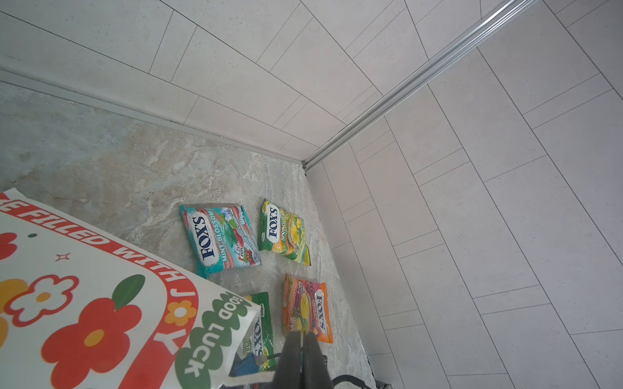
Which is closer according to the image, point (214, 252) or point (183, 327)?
point (183, 327)

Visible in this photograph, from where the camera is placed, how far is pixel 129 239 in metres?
0.338

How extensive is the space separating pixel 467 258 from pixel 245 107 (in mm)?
660

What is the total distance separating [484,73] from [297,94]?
0.463 meters

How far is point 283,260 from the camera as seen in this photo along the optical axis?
56.8 centimetres

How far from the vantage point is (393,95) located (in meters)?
0.725

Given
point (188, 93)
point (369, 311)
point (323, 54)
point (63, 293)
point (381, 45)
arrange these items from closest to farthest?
point (63, 293), point (188, 93), point (323, 54), point (381, 45), point (369, 311)

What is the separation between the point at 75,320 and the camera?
0.148 metres

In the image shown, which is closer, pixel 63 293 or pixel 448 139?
pixel 63 293

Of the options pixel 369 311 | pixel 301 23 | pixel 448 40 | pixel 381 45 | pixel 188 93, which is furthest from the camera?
pixel 369 311

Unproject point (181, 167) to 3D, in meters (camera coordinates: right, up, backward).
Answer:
(-0.272, 0.051, -0.466)

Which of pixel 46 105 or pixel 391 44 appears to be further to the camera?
pixel 391 44

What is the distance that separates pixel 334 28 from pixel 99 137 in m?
0.472

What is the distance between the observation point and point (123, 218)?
34.4cm

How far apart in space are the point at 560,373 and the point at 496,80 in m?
0.612

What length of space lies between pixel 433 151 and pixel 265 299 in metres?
0.567

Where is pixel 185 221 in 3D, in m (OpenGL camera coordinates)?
(-0.238, -0.049, -0.416)

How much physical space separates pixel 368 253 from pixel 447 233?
0.744ft

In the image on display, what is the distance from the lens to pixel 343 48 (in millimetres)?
538

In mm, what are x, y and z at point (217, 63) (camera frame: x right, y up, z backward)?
(-187, 240, -458)

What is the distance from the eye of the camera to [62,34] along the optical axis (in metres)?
0.331

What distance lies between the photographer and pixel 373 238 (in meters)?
0.737

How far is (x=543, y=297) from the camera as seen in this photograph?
50.7cm
